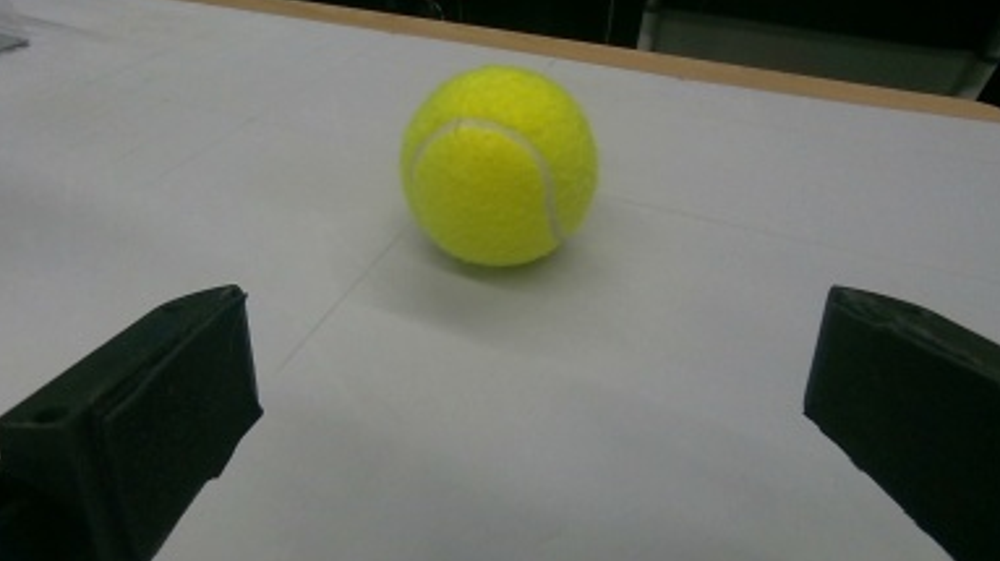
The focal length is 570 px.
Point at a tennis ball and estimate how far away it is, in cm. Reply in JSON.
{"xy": [500, 157], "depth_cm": 16.6}
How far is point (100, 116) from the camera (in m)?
0.295
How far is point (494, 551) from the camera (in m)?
0.133
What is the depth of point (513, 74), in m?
0.177
